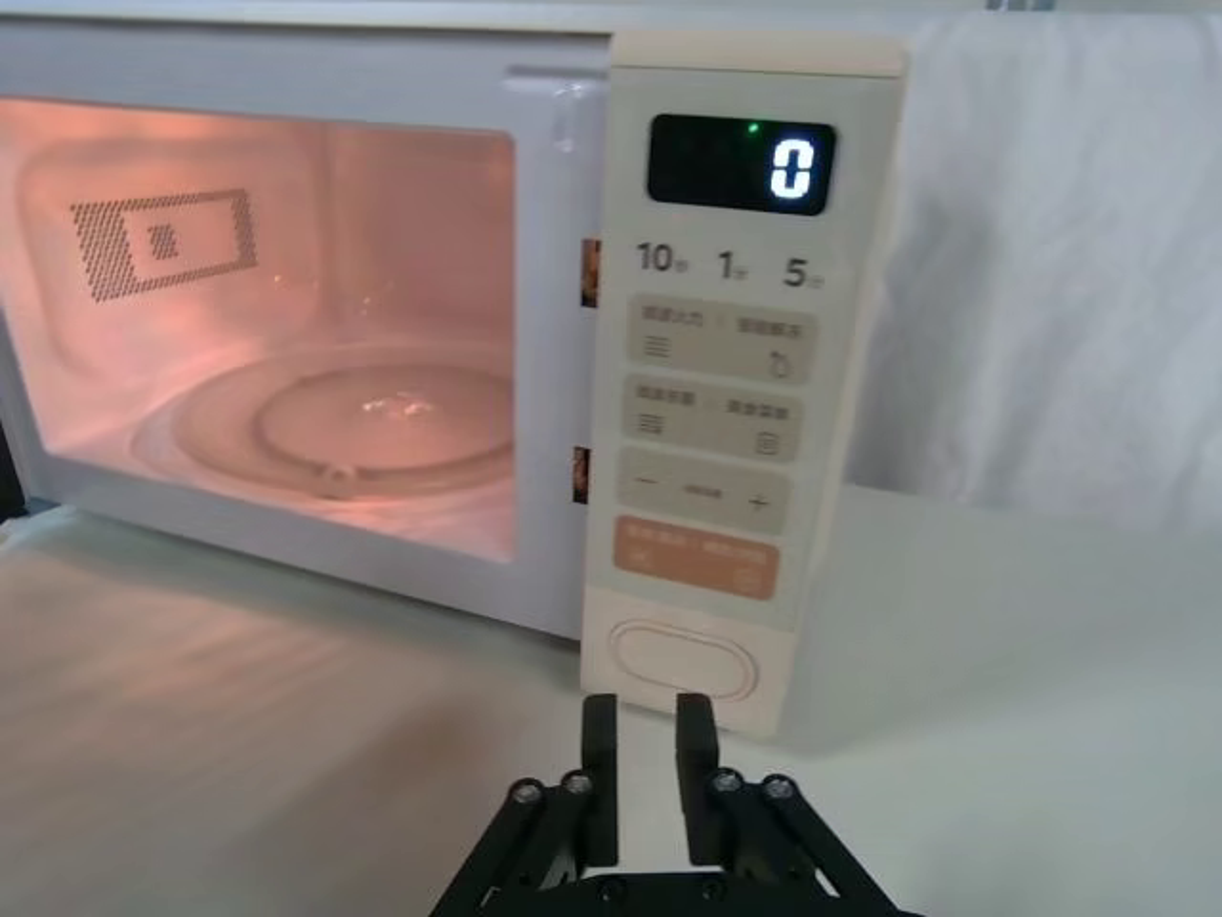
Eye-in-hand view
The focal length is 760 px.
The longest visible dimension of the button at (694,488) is 57 mm.
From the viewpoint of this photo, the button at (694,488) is 256 mm away.
